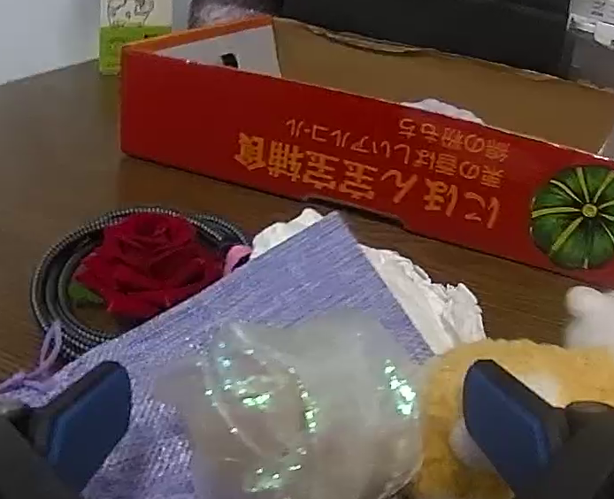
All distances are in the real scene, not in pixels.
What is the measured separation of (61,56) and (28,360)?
71.3 centimetres

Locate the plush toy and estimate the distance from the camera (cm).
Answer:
(590, 377), 16.7 cm

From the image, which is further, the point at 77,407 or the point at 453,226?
the point at 453,226

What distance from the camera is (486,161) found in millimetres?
330

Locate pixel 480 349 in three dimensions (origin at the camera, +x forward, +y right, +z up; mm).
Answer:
(185, 50, -29)

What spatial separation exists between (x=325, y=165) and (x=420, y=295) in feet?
0.434

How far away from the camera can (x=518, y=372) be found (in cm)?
17.0

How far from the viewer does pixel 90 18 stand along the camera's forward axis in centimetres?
78.9

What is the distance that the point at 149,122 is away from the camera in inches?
15.63

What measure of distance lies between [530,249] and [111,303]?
0.220 metres

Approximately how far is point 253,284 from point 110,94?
38.6 cm

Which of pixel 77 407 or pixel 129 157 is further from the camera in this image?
pixel 129 157

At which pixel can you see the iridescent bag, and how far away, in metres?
[298, 430], 0.145 metres

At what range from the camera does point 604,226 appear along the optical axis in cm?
32.0

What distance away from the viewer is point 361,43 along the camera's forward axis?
55.4cm

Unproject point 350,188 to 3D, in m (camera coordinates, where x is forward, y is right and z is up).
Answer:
(0.366, 0.024, 0.034)

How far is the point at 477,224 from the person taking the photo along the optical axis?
34.7 centimetres

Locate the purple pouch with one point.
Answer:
[245, 315]

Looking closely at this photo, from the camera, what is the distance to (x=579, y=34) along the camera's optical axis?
1.622ft

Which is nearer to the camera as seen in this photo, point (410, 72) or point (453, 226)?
point (453, 226)
